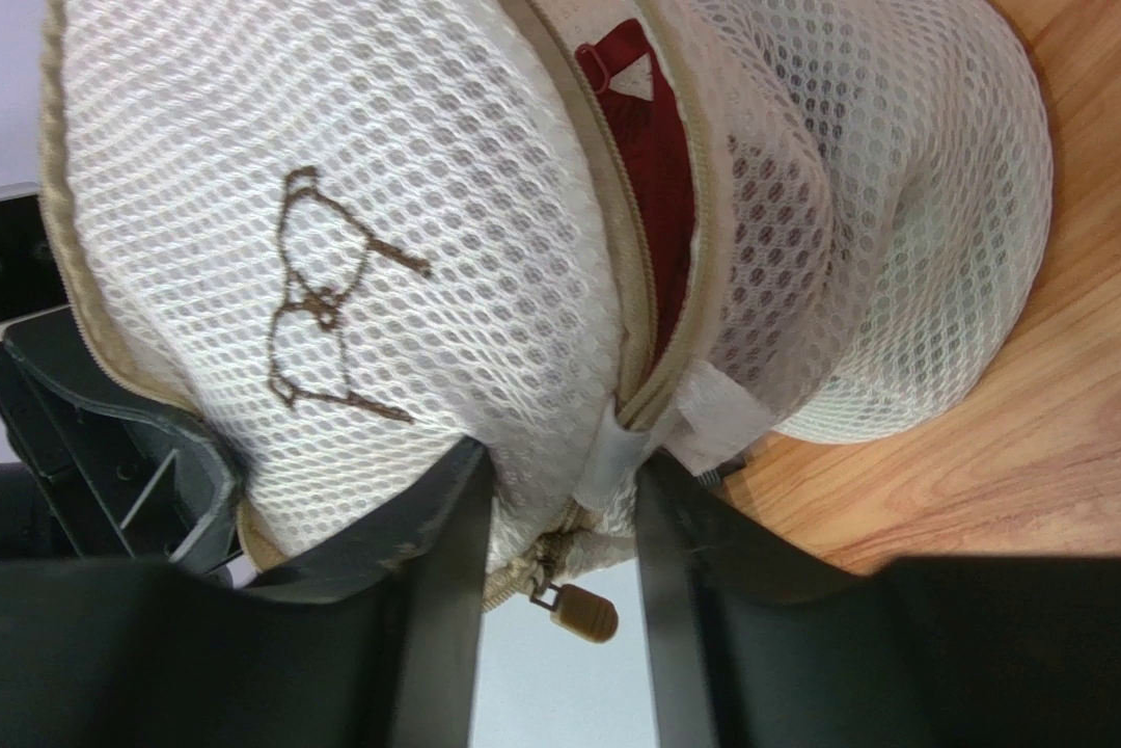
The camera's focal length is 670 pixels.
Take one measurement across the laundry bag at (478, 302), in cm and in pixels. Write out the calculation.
True size ≈ 24.3 cm
Endpoints: (73, 302), (1022, 302)
Size in the image = 1022 − 73 = 949 px
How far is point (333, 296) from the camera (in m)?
0.13
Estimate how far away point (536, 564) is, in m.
0.14
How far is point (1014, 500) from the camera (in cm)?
19.4
